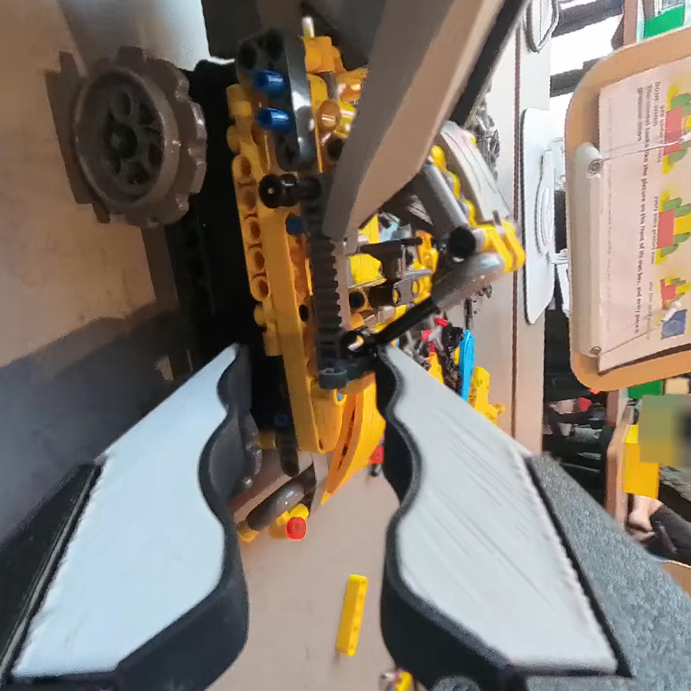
From where this photo was taken, how far away is the point at (607,300)? Roughly is fine. Tell me briefly.
Its depth is about 56 centimeters.
How far from the camera would you say the point at (536,382) is? Roughly is fine. Tell me briefly.
I'd say 69 centimeters.
Which is closer to where the photo was taken from, the point at (36,426) or the point at (661,71)? Tell me briefly.
It looks like the point at (36,426) is nearer.
For this image, determine the depth of the point at (96,141). Roughly is fine. Tell me briefly.
Roughly 14 centimeters.
The point at (615,399): more than 300 centimeters from the lens or not? (yes/no)
no
